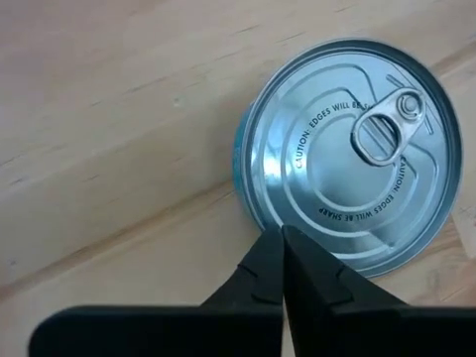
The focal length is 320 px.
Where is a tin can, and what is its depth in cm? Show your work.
Location: (349, 154)
Edge pixels: (251, 105), (454, 195)
Span in the image = sqrt((454 - 251)**2 + (195 - 105)**2) = 222 px
Actual span ~ 9.0 cm
Depth = focal length * actual span / span in the image = 320 * 9.0 / 222 = 13.0 cm
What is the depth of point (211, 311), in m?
0.035
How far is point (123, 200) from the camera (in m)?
0.125
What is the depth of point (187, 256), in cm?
13.2
